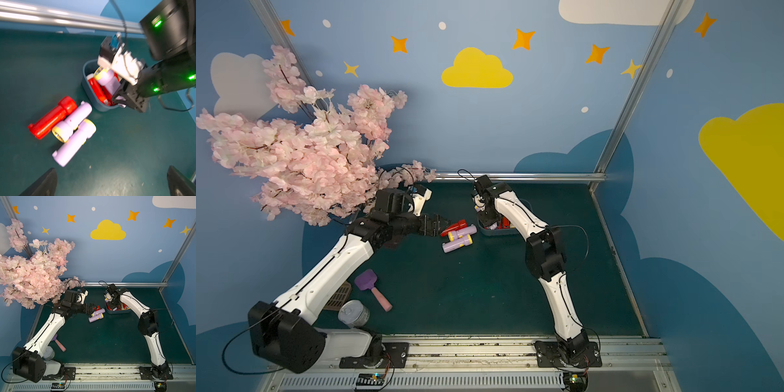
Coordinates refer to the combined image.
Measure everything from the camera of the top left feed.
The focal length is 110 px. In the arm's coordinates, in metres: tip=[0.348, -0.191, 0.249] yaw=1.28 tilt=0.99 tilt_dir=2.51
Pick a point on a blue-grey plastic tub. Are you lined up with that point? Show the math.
Blue-grey plastic tub: at (87, 89)
Spot straight below the gripper: (71, 160)
Error right in the image ~ 0.015 m
Error up in the image ~ 0.189 m
Image right, in the arm's axes = (cos(yaw), sin(yaw)) = (cos(1.28), sin(1.28)) = (0.287, 0.958)
Image up, in the arm's axes = (-sin(yaw), cos(yaw)) = (-0.958, 0.287)
Move = error right * image right + error up * image up = 0.015 * (0.287, 0.958) + 0.189 * (-0.958, 0.287) = (-0.177, 0.069) m
Target = tip + move = (0.348, -0.191) + (-0.177, 0.069) = (0.171, -0.122) m
Distance to move = sqrt((-0.177)**2 + 0.069**2) = 0.190 m
Lined up (within 0.02 m)? 0.190 >= 0.02, so no
